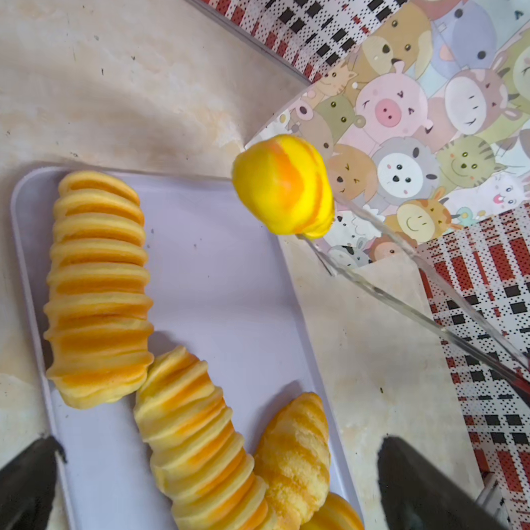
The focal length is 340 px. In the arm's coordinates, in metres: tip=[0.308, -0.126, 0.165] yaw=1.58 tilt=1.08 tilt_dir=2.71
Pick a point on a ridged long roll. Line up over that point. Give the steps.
Ridged long roll: pixel (98, 305)
Going straight down, the gripper lands at: (50, 452)
Error right in the picture ~ 0.002 m
Error up in the picture ~ 0.075 m
Picture right, in the arm's axes = (cos(yaw), sin(yaw)) = (cos(1.58), sin(1.58)) = (-0.009, 1.000)
Picture up, in the arm's axes = (-sin(yaw), cos(yaw)) = (-1.000, -0.009)
Move = error right * picture right + error up * picture up = 0.002 * (-0.009, 1.000) + 0.075 * (-1.000, -0.009) = (-0.075, 0.001) m
Goal = tip + move = (0.308, -0.126) + (-0.075, 0.001) = (0.233, -0.125) m
Length of the move = sqrt((-0.075)**2 + 0.001**2) = 0.075 m
Lined up already (within 0.02 m)? 0.075 >= 0.02, so no
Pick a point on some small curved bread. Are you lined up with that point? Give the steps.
Small curved bread: pixel (292, 459)
Going straight down, the gripper lands at: (50, 452)
Error right in the picture ~ 0.175 m
Error up in the picture ~ -0.008 m
Picture right, in the arm's axes = (cos(yaw), sin(yaw)) = (cos(1.58), sin(1.58)) = (-0.009, 1.000)
Picture up, in the arm's axes = (-sin(yaw), cos(yaw)) = (-1.000, -0.009)
Move = error right * picture right + error up * picture up = 0.175 * (-0.009, 1.000) + (-0.008) * (-1.000, -0.009) = (0.006, 0.175) m
Goal = tip + move = (0.308, -0.126) + (0.006, 0.175) = (0.314, 0.049) m
Length of the move = sqrt(0.006**2 + 0.175**2) = 0.175 m
Lined up (within 0.02 m)? 0.175 >= 0.02, so no
